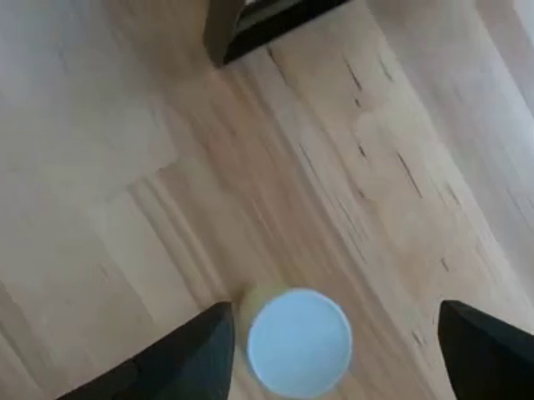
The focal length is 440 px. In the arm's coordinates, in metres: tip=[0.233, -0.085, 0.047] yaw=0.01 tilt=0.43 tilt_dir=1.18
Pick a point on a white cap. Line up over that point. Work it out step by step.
White cap: pixel (300, 339)
Where the gripper would land: (344, 318)
Gap right in the image ≈ -0.011 m
Gap up in the image ≈ -0.004 m
Image right, in the arm's axes = (cos(yaw), sin(yaw)) = (cos(0.01), sin(0.01)) = (1.000, 0.010)
Image up, in the arm's axes = (-sin(yaw), cos(yaw)) = (-0.010, 1.000)
Move = gap right * image right + gap up * image up = -0.011 * (1.000, 0.010) + (-0.004) * (-0.010, 1.000) = (-0.011, -0.004) m
Target = tip + move = (0.233, -0.085) + (-0.011, -0.004) = (0.222, -0.089) m
Distance to move = sqrt((-0.011)^2 + (-0.004)^2) = 0.012 m
Lined up already (within 0.02 m)? 0.012 < 0.02, so yes
